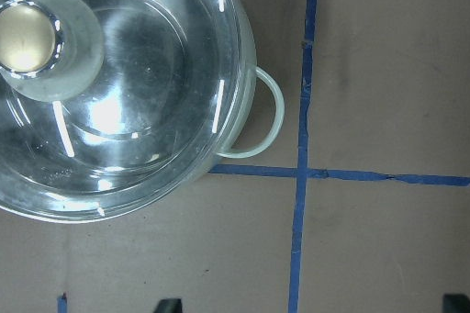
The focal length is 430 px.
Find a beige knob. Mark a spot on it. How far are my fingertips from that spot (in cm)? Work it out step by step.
Where the fingertips would meet: pixel (309, 305), depth: about 16.0 cm
Beige knob: pixel (22, 34), depth: about 23.5 cm
Forward = object depth - fingertip depth = 23.5 - 16.0 = 7.5 cm
Right of the fingertips: about -15.3 cm
Down from the fingertips: about -12.2 cm
Distance = sqrt(forward^2 + right^2 + down^2) = sqrt(7.5^2 + (-15.3)^2 + (-12.2)^2) = 21.0 cm
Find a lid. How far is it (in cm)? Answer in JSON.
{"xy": [152, 98], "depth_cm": 38.5}
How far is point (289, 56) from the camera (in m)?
0.43
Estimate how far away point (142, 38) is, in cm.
38.0
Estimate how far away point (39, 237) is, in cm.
44.5
